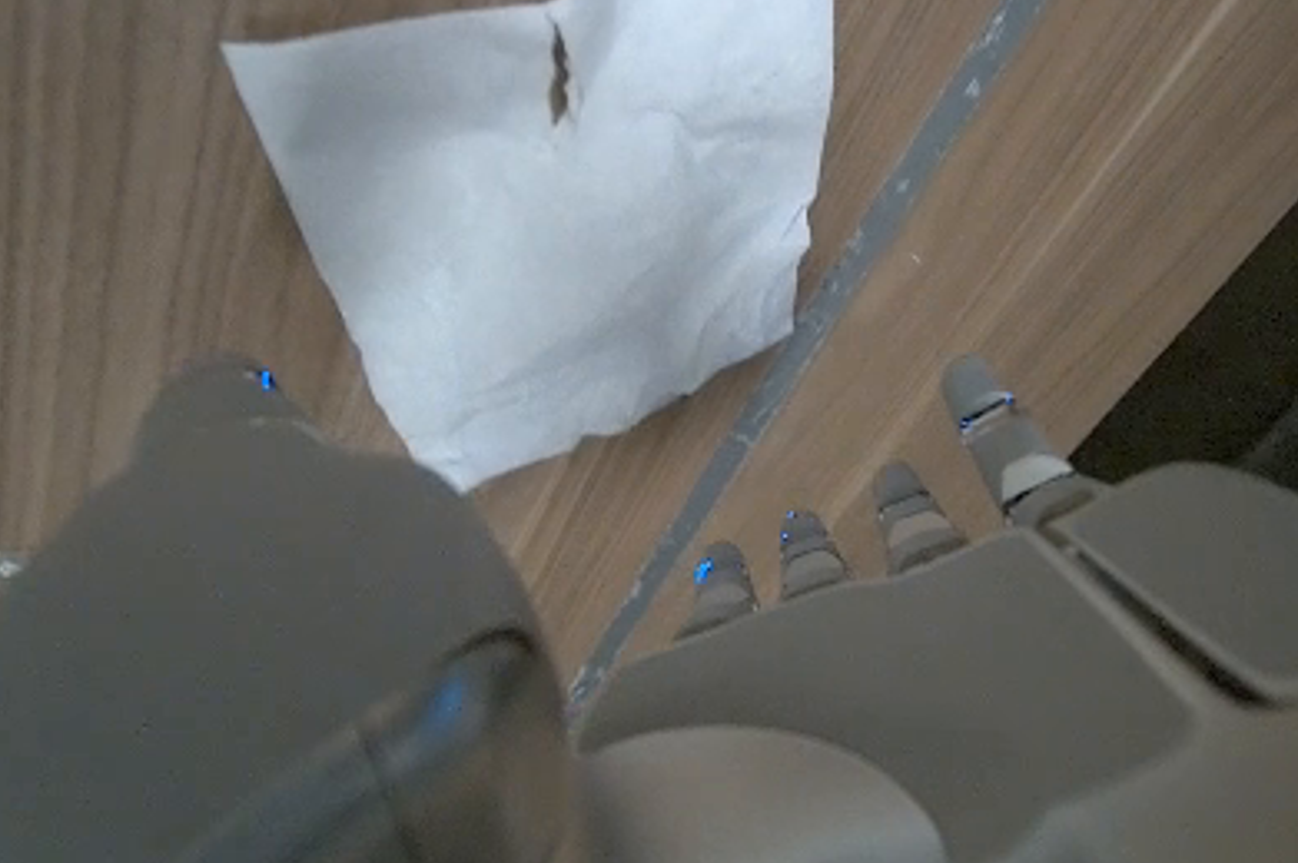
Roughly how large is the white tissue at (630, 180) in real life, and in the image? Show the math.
Physical span ~ 15.4 cm
Endpoints: (323, 274), (825, 121)
Apparent span = sqrt((825 - 323)**2 + (274 - 121)**2) = 525 px
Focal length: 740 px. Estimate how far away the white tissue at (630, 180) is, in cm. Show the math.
Distance = focal length * physical span / apparent span = 740 * 15.4 / 525 = 21.7 cm
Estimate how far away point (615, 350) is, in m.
0.252
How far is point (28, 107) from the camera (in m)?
0.153
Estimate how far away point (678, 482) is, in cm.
32.0
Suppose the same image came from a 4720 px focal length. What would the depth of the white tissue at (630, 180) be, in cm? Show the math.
Distance = focal length * physical span / apparent span = 4720 * 15.4 / 525 = 138.5 cm
